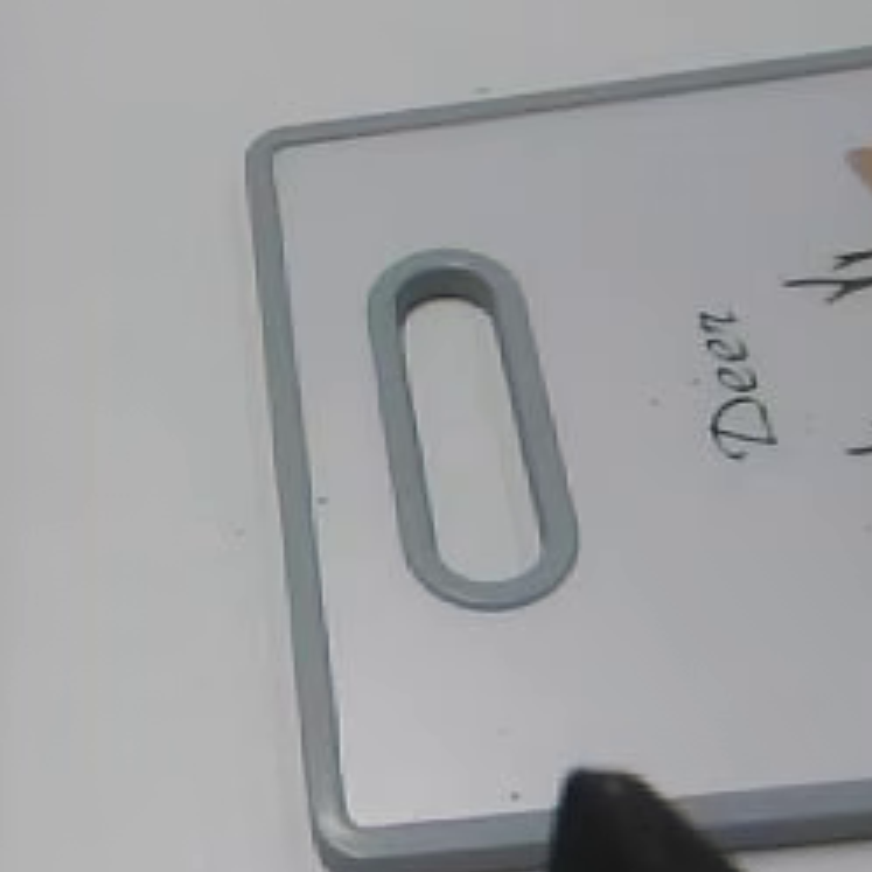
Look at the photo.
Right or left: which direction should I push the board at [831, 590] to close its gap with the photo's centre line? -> left
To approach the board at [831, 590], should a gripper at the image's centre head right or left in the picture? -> right
